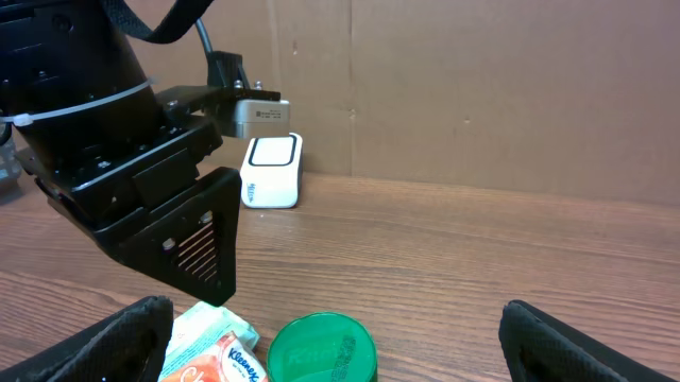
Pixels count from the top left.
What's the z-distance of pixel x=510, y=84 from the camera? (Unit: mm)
525 millimeters
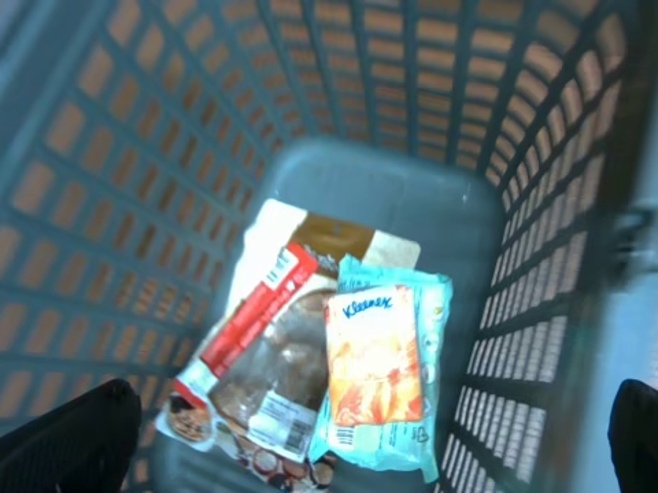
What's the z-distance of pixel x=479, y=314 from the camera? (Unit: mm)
358 millimeters
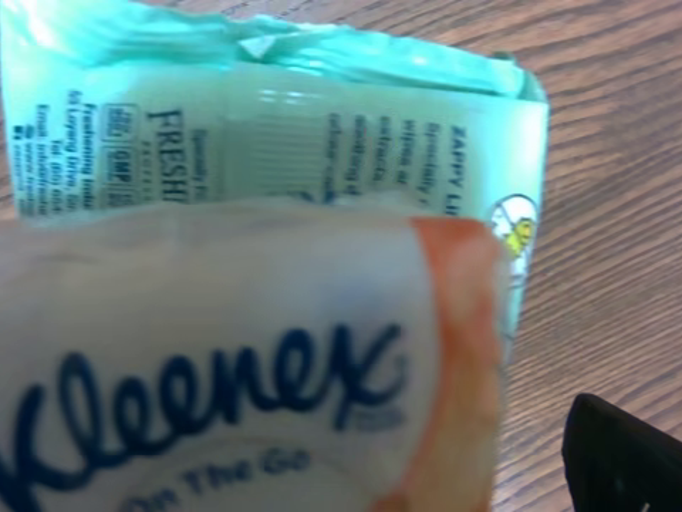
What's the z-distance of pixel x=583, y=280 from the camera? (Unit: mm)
191 millimeters
